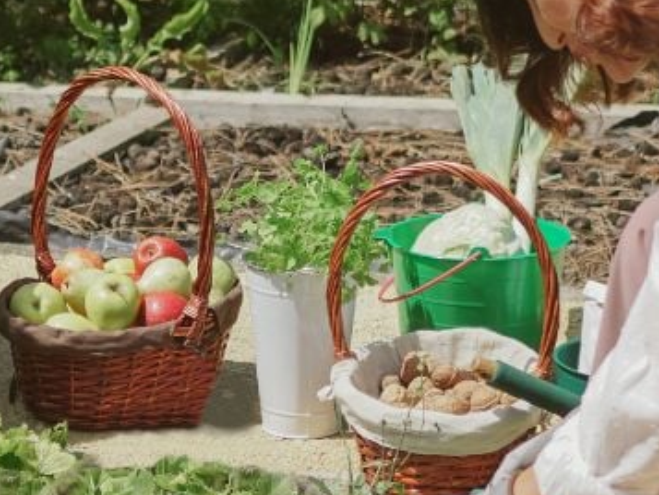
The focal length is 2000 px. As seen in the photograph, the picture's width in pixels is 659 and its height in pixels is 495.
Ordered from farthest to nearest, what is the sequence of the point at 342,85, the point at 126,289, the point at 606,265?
1. the point at 342,85
2. the point at 606,265
3. the point at 126,289

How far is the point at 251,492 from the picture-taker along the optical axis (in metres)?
2.72

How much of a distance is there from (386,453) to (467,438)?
0.41 feet

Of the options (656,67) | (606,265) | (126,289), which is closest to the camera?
(656,67)

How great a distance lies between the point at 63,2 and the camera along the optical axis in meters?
5.74

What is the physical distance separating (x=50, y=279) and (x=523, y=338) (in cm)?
82

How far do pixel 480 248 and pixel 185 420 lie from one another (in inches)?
22.6

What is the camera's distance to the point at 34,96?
212 inches

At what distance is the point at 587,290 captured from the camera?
128 inches

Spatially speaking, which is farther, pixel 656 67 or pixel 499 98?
pixel 499 98

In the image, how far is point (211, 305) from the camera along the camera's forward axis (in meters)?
3.31

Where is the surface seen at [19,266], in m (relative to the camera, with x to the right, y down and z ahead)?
(-0.66, 0.04, 4.26)

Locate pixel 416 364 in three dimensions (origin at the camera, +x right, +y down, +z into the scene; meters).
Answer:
(0.13, 0.17, 3.02)

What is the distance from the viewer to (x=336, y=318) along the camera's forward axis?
3.00 m

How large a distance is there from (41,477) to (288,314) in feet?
2.02

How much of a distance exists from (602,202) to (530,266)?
1.30 m

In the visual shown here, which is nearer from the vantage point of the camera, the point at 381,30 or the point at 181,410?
the point at 181,410

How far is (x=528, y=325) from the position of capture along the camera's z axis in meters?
3.45

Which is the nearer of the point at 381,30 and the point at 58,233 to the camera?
the point at 58,233

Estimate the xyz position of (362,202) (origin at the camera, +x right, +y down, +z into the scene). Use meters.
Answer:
(0.05, -0.07, 2.91)

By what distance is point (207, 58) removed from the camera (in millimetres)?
5518

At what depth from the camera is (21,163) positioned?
16.4 ft

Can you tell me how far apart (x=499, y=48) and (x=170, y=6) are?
3.45 m
